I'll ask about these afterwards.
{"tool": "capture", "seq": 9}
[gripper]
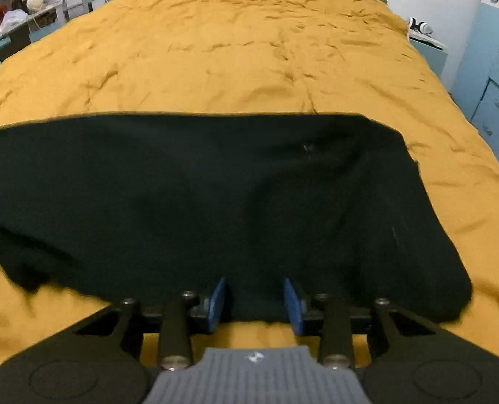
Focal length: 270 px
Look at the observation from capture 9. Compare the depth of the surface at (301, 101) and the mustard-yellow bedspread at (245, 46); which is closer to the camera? The surface at (301, 101), I think.
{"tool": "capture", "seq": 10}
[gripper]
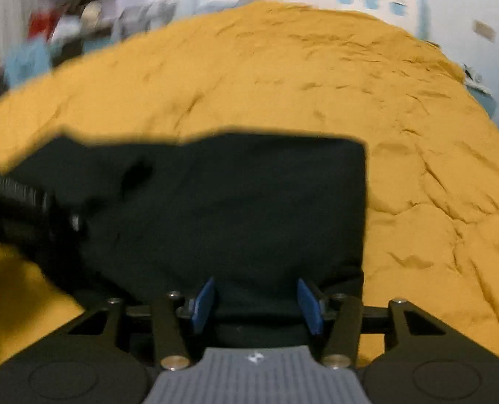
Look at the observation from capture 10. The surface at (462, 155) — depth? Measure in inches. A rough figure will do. About 12 inches.
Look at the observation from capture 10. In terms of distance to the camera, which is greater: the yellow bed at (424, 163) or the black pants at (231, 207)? The yellow bed is more distant.
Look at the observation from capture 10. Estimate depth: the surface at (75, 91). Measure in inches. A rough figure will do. It's roughly 23 inches from the lens.
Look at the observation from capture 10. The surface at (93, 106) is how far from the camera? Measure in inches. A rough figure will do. It's 19 inches away.
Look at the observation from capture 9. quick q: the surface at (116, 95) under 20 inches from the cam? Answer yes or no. Yes
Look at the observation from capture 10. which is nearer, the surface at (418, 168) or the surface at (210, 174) The surface at (210, 174), it seems.
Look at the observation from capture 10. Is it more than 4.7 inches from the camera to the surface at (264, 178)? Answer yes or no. Yes
